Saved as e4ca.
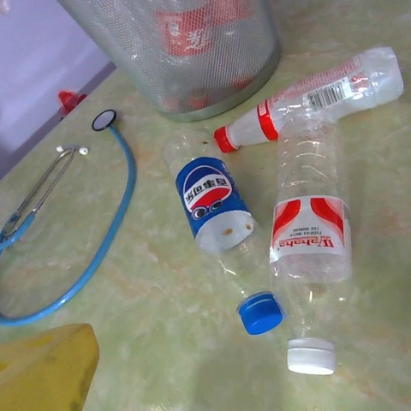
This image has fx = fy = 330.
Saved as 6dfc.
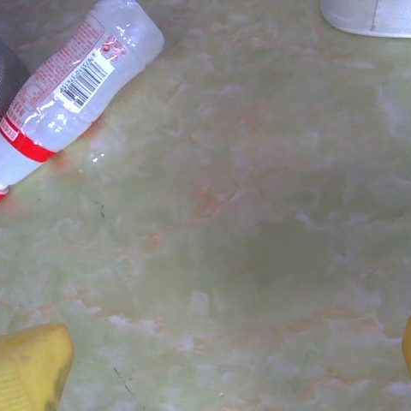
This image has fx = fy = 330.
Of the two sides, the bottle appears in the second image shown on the left.
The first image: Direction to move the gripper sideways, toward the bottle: right.
